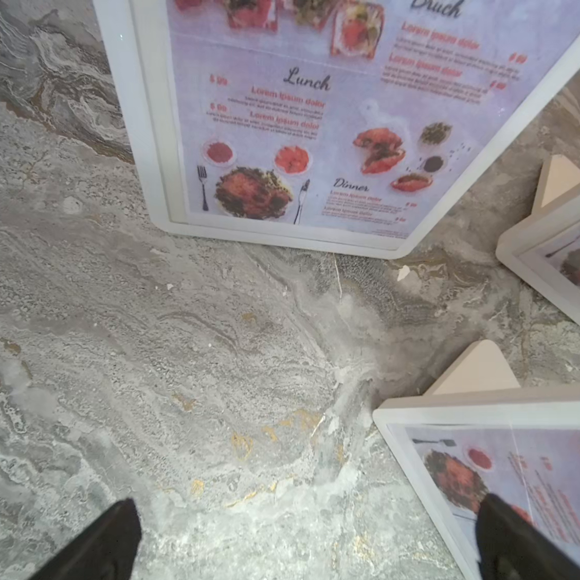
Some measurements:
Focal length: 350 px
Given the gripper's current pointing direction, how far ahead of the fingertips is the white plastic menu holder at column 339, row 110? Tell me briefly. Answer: Around 0.096 m to go.
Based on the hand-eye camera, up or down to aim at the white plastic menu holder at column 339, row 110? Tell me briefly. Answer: Looks like up.
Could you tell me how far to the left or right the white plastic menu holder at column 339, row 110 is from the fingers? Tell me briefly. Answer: From here, 0.014 m right.
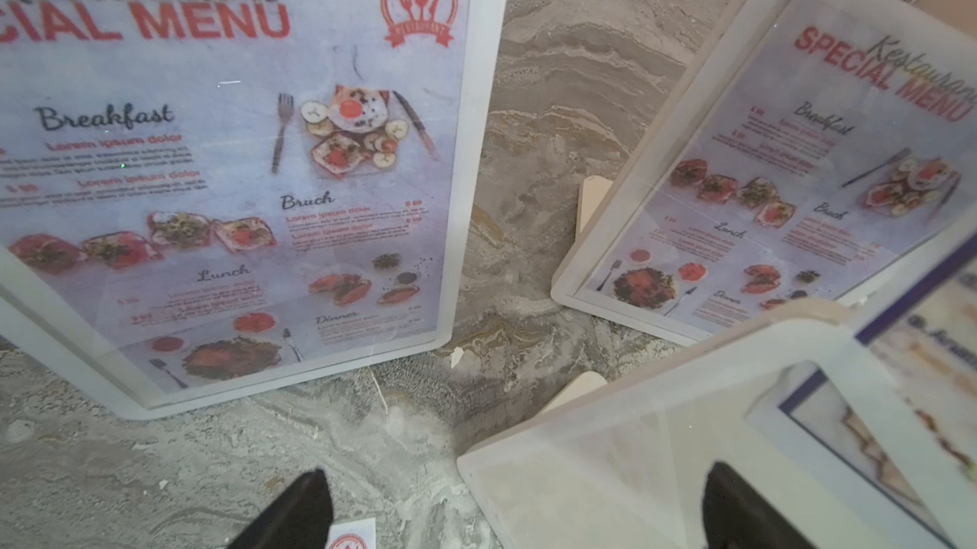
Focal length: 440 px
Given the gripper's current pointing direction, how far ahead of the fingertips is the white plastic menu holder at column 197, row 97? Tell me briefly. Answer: Around 0.054 m to go.
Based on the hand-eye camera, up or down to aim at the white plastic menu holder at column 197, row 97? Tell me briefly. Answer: Looks like up.
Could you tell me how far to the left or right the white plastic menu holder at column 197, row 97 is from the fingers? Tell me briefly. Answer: From here, 0.082 m left.
